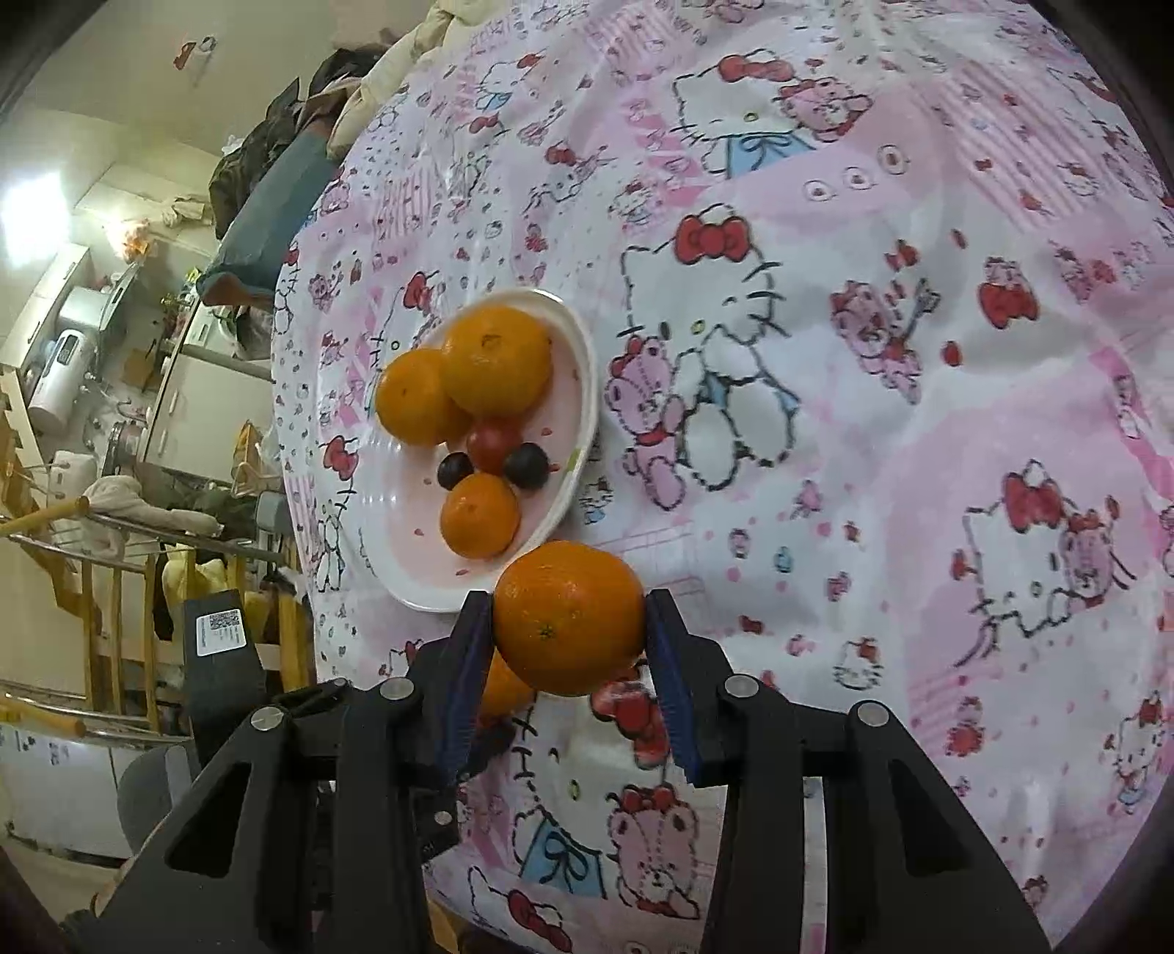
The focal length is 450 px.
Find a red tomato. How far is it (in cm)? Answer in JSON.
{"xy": [491, 439], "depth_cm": 23.7}
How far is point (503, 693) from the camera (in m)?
0.195
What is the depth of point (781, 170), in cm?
16.2
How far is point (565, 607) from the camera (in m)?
0.109
